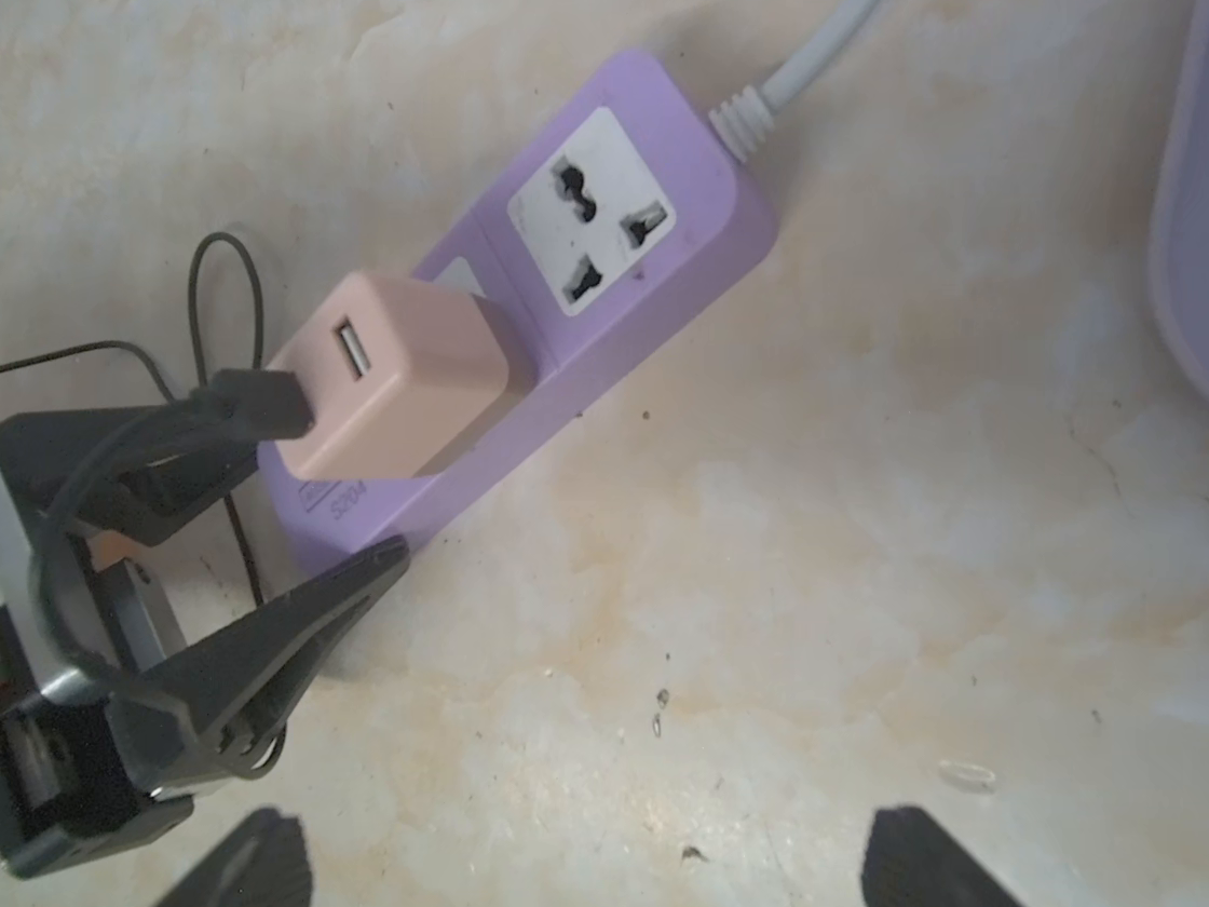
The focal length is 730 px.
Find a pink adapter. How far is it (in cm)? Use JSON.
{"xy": [402, 376], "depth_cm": 14.2}
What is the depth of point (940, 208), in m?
0.16
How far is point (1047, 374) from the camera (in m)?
0.15
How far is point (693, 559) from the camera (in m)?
0.18
